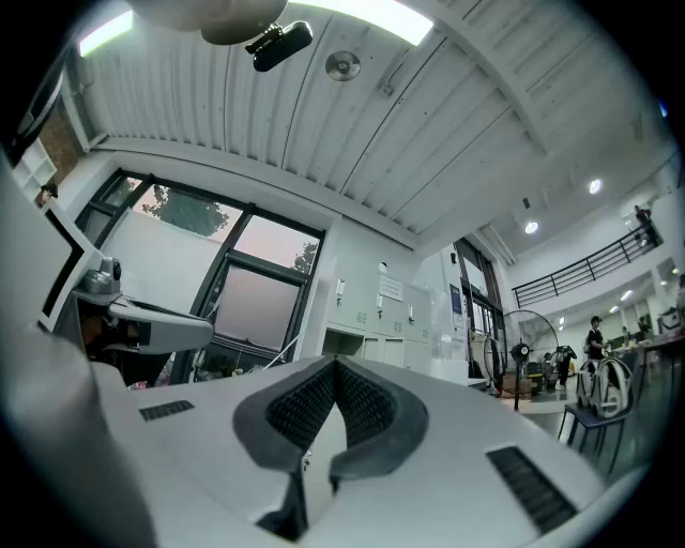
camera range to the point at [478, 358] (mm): 1830
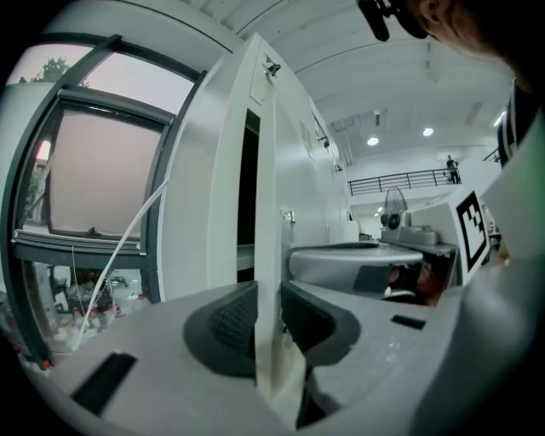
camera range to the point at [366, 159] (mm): 4911
